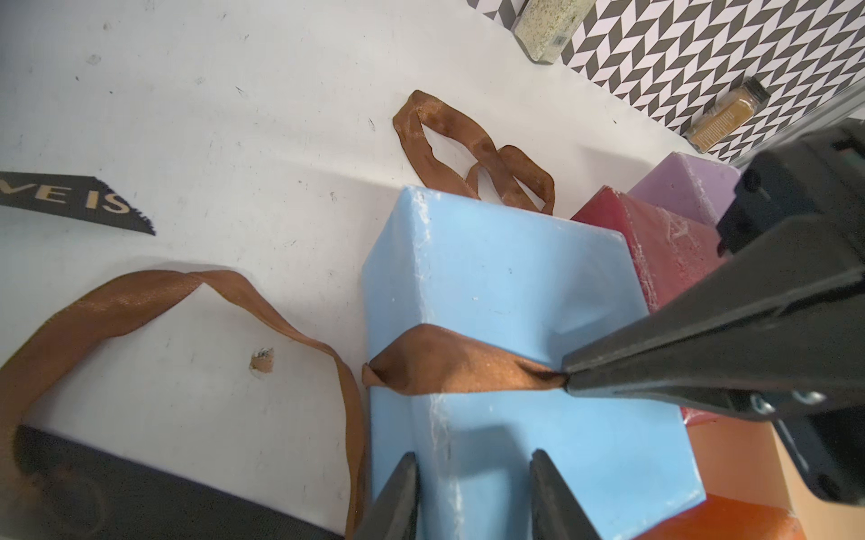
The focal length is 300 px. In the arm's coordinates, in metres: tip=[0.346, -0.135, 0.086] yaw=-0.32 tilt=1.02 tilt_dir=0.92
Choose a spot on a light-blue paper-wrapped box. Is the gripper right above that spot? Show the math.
Light-blue paper-wrapped box: at (524, 280)
Going straight down, the gripper lands at: (449, 452)
Offset right in the picture ≈ 0.030 m
Offset up in the picture ≈ 0.059 m
Picture right, in the arm's axes = (cos(yaw), sin(yaw)) = (cos(-0.32), sin(-0.32)) = (0.949, -0.315)
Picture up, in the arm's axes = (-sin(yaw), cos(yaw)) = (0.315, 0.949)
Move = offset right × picture right + offset up × picture up = 0.030 × (0.949, -0.315) + 0.059 × (0.315, 0.949) = (0.047, 0.047) m
Target = tip + move = (0.346, -0.135) + (0.047, 0.047) = (0.393, -0.088) m
Length of the move = √(0.047² + 0.047²) = 0.066 m
Lined up (within 0.02 m)? 0.066 ≥ 0.02, so no
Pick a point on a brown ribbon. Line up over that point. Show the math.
Brown ribbon: at (425, 109)
Going straight down, the gripper lands at: (449, 452)
Offset right in the picture ≈ 0.009 m, after correcting for the viewing angle (in raw pixels, the point is left of the landing spot)
Offset up in the picture ≈ 0.235 m
Picture right, in the arm's axes = (cos(yaw), sin(yaw)) = (cos(-0.32), sin(-0.32)) = (0.949, -0.315)
Picture up, in the arm's axes = (-sin(yaw), cos(yaw)) = (0.315, 0.949)
Move = offset right × picture right + offset up × picture up = 0.009 × (0.949, -0.315) + 0.235 × (0.315, 0.949) = (0.083, 0.220) m
Target = tip + move = (0.346, -0.135) + (0.083, 0.220) = (0.429, 0.085) m
Length of the move = √(0.083² + 0.220²) = 0.235 m
Lined up before the move (within 0.02 m)? 0.235 ≥ 0.02, so no
